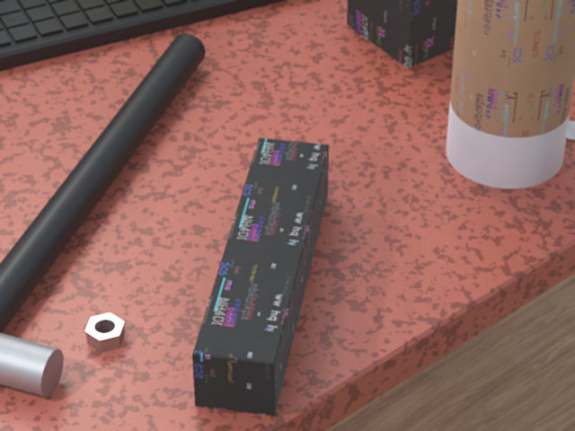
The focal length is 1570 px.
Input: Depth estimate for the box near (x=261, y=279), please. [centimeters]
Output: About 86.7 cm from the camera.
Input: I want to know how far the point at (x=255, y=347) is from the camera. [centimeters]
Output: Estimated at 82.5 cm.
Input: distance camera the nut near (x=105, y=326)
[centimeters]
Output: Maybe 89.0 cm.
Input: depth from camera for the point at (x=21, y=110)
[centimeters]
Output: The camera is 106.2 cm from the point at (x=21, y=110).
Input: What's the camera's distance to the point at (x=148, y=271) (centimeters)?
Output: That's 93.4 cm.
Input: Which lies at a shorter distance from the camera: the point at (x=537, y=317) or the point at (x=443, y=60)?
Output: The point at (x=443, y=60), it seems.
